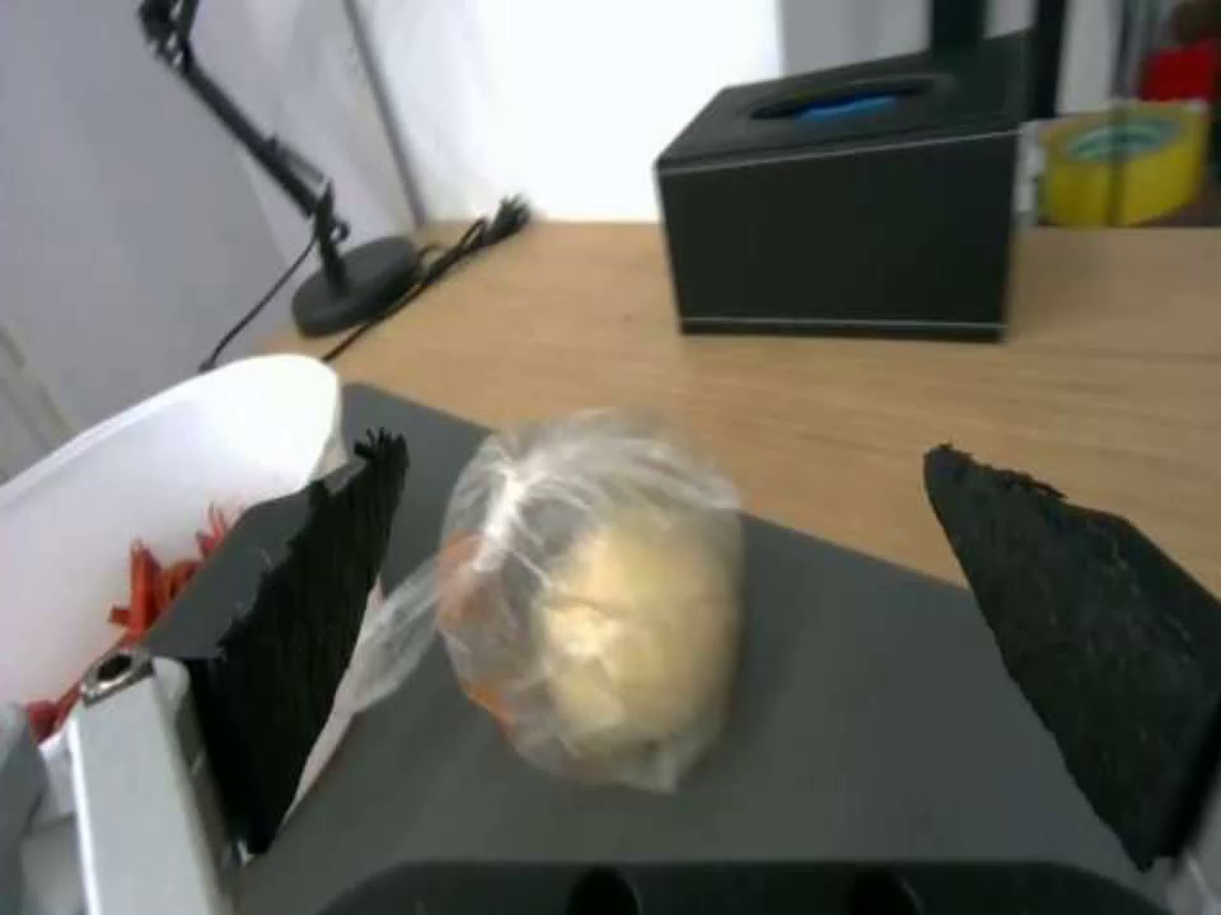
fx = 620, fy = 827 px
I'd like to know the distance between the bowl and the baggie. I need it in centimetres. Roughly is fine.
Approx. 31 centimeters.
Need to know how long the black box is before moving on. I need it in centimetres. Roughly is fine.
Approx. 19 centimeters.
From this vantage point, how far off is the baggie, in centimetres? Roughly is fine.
Approx. 21 centimeters.
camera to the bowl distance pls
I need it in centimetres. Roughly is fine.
Approx. 37 centimeters.
